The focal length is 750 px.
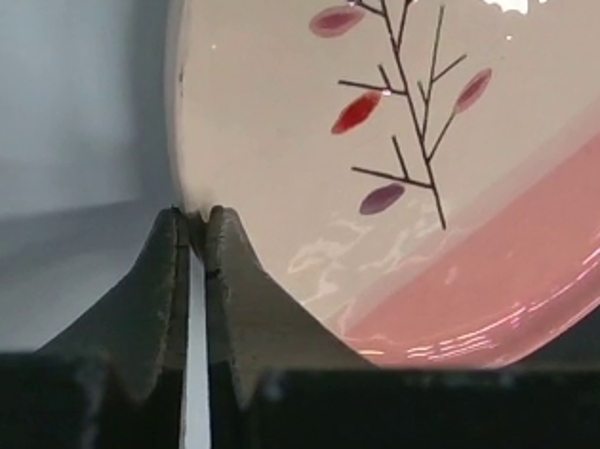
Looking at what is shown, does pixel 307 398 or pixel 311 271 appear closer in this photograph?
pixel 307 398

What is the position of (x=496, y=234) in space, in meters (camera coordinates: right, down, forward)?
(0.053, 0.002, 0.211)

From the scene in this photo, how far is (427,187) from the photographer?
0.600ft

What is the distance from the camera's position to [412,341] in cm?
21.2

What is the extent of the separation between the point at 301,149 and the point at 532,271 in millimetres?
106

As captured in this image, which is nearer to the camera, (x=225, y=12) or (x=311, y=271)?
(x=225, y=12)

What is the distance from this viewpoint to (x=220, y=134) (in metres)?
0.140

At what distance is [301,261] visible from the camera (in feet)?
0.559

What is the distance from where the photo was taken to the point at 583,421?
0.115ft

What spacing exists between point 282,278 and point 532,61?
0.261 ft

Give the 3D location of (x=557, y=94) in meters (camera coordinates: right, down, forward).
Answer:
(0.065, -0.034, 0.195)

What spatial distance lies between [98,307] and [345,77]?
7.7 cm

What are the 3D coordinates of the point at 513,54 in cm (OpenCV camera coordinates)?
(4.9, -4.0, 17.6)

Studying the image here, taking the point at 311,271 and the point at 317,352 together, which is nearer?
the point at 317,352

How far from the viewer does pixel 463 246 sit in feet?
0.670

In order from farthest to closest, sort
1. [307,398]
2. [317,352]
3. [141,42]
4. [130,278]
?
[141,42]
[130,278]
[317,352]
[307,398]

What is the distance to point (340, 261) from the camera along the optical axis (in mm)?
178

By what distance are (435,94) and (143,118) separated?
69 mm

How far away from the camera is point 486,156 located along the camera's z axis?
0.625 feet

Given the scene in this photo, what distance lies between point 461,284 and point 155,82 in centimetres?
11.6

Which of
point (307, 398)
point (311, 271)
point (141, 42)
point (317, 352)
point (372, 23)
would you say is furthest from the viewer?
point (311, 271)

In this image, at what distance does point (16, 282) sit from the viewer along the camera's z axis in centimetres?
13.2

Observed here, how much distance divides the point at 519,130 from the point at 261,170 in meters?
0.077
